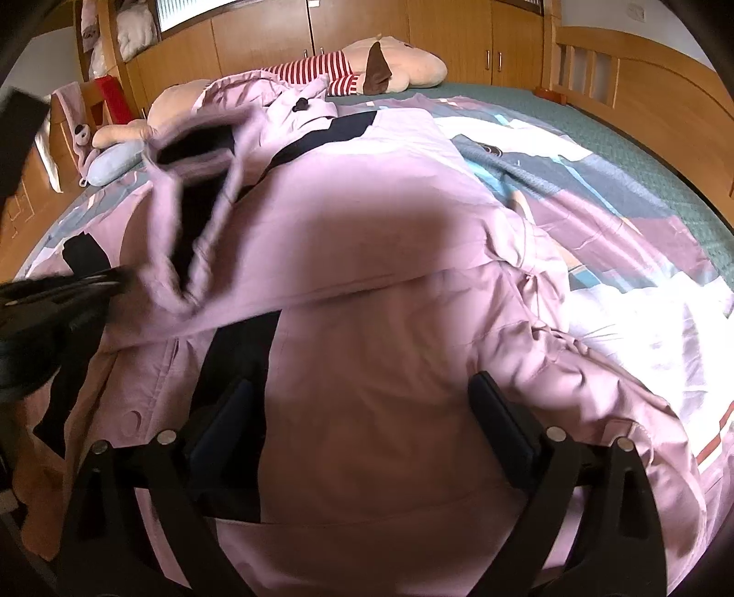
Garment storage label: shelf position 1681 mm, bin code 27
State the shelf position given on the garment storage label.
The shelf position on the label is 1681 mm.
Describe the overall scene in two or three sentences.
A pink jacket with black stripes is spread out on a bed, over patterned bedding. Soft toys lie toward the back and left of the bed, with wooden cabinets behind them. Dark gripper parts are visible at the bottom and left edges of the view.
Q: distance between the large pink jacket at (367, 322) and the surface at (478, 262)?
Best guess: 6.2 centimetres.
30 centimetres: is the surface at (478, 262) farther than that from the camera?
Nope.
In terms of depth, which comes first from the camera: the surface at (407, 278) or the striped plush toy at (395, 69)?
Pretty sure it's the surface at (407, 278).
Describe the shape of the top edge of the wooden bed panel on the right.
The top edge of the panel is gently curved.
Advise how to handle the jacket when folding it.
Grip the fabric edge gently and fold slowly.
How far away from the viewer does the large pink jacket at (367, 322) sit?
Looks like 12.5 centimetres.
